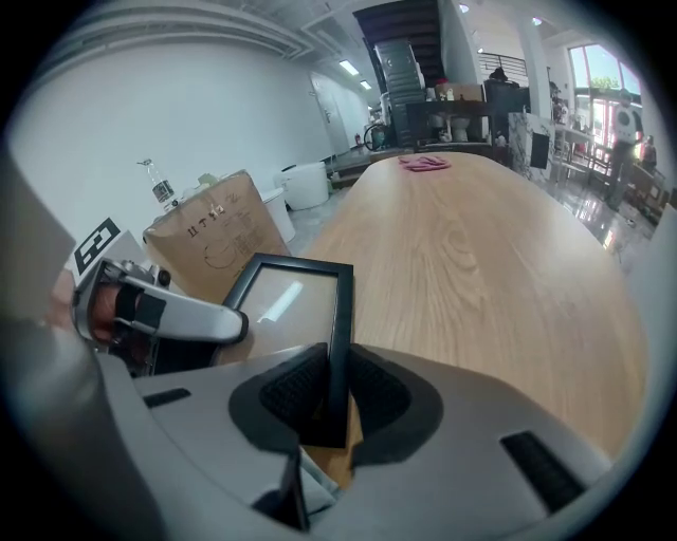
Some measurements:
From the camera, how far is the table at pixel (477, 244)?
Roughly 14.9 centimeters.
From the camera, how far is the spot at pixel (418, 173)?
Roughly 38.5 centimeters.
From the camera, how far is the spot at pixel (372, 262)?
Roughly 18.1 centimeters.
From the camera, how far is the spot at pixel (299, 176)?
Roughly 156.3 centimeters.
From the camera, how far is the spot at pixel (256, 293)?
Roughly 14.3 centimeters.
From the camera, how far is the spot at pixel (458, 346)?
Roughly 9.2 centimeters.
